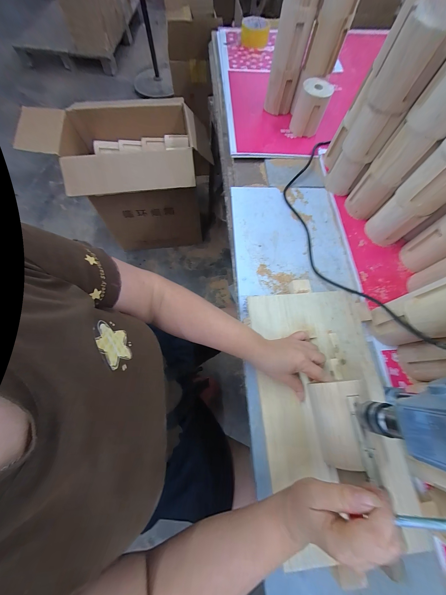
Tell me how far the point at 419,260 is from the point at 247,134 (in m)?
0.595

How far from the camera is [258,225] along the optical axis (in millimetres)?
521

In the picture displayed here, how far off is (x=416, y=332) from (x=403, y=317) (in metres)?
0.030

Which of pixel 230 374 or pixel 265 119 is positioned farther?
pixel 230 374

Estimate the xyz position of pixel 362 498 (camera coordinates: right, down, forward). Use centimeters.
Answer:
(12.5, 18.0, 19.6)

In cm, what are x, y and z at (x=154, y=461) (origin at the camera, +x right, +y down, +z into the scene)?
(-7.1, 17.0, 22.7)

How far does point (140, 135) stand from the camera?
3.096 feet

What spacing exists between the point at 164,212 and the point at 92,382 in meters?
0.950

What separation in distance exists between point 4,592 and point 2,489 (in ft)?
0.180

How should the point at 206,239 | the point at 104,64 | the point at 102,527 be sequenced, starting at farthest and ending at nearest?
the point at 104,64 > the point at 206,239 > the point at 102,527

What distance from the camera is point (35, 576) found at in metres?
0.136

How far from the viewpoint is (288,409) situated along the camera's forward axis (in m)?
0.353

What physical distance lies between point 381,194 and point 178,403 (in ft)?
1.978

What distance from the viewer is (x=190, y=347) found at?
513mm

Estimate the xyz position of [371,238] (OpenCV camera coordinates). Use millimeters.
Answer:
(354, -141, 523)

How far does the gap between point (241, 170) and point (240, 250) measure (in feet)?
0.837

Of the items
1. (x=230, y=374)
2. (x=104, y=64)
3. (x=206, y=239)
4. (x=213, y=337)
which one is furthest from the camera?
(x=104, y=64)

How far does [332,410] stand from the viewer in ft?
0.970

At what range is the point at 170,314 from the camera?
0.327m

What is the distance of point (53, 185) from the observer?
4.715ft

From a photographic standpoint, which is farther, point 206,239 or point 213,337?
point 206,239

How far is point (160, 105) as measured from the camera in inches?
34.43

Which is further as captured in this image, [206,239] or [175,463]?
[206,239]
